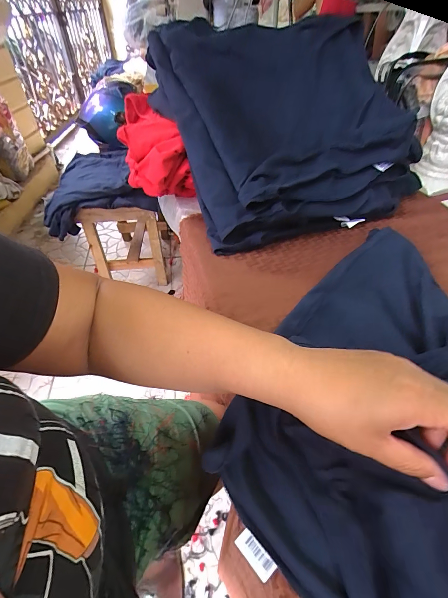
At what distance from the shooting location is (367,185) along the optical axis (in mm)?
494

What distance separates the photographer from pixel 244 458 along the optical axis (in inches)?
10.07

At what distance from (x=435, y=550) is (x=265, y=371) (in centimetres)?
14.3

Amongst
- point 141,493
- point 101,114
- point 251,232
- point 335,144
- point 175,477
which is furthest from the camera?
point 101,114

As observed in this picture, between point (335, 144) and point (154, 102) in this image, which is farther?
point (154, 102)

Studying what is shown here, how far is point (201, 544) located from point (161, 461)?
0.550 m

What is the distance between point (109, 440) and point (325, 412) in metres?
0.302

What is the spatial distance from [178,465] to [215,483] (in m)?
0.090

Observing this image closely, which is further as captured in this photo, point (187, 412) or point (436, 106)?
point (436, 106)

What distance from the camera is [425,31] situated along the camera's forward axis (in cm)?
62.5

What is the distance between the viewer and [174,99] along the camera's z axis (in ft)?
1.798

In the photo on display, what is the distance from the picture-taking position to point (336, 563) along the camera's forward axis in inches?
8.43

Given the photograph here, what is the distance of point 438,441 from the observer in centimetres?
19.9

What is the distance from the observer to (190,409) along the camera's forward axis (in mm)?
488

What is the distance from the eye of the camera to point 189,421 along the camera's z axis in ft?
1.498

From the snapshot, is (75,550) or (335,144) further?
(335,144)

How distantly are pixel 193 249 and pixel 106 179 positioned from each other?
738 millimetres

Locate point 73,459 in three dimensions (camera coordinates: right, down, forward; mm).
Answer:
(-123, 131, 245)

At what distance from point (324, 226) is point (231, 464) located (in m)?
0.408

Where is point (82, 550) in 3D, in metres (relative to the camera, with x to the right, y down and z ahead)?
(-0.098, 0.175, 0.208)

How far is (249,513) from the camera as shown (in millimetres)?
233

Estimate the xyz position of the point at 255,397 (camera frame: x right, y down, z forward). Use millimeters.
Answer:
(23, 71, 214)

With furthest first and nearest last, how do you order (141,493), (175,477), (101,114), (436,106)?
1. (101,114)
2. (436,106)
3. (175,477)
4. (141,493)
